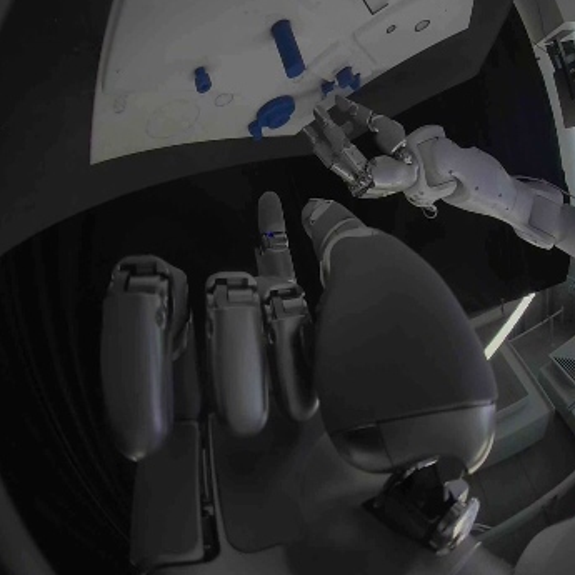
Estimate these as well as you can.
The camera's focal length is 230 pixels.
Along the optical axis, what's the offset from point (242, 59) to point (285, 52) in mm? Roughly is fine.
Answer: around -23 mm
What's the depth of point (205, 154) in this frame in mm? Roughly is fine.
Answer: around 344 mm
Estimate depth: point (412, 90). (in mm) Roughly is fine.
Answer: around 418 mm
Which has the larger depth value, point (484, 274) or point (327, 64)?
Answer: point (484, 274)
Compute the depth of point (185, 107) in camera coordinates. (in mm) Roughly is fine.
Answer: around 199 mm
